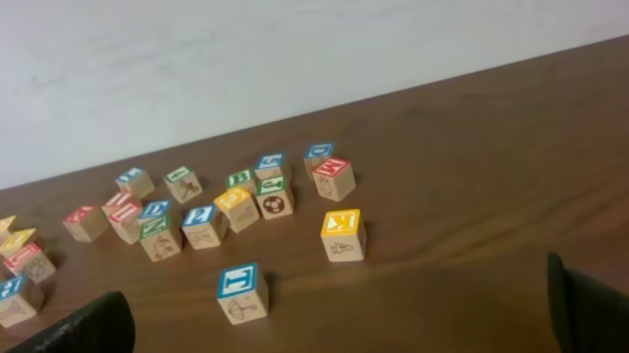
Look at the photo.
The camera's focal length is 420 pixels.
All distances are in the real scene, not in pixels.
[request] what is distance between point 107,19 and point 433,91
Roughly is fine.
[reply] 45 centimeters
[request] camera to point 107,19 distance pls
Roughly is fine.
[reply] 56 centimeters
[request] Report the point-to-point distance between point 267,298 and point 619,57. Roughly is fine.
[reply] 53 centimeters
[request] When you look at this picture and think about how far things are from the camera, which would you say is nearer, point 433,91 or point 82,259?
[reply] point 82,259
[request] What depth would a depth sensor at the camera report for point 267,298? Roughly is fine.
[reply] 33 centimeters
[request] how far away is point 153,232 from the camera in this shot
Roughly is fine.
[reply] 40 centimeters
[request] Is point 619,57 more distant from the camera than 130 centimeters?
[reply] no
